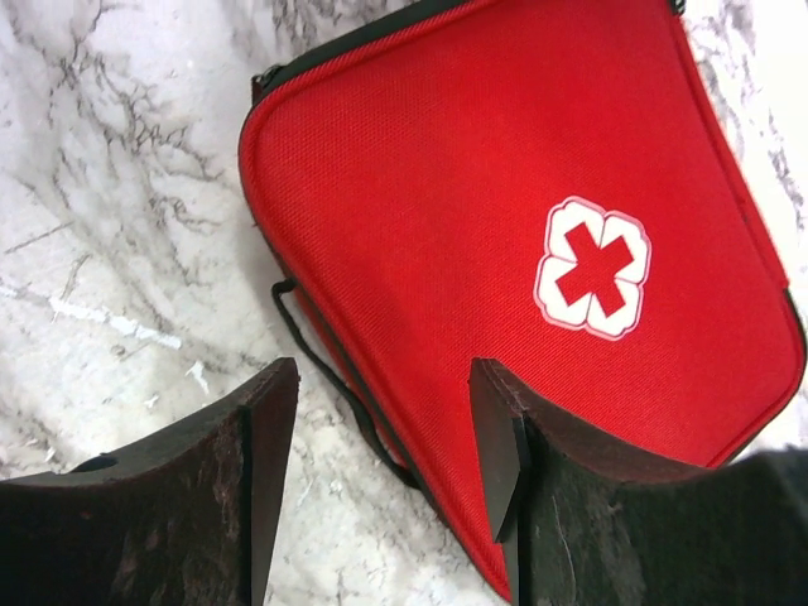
- remaining stroke from the jaw tips to the red case near 500,179 (mm): 86
- the red case near 500,179 horizontal side vs hand: right
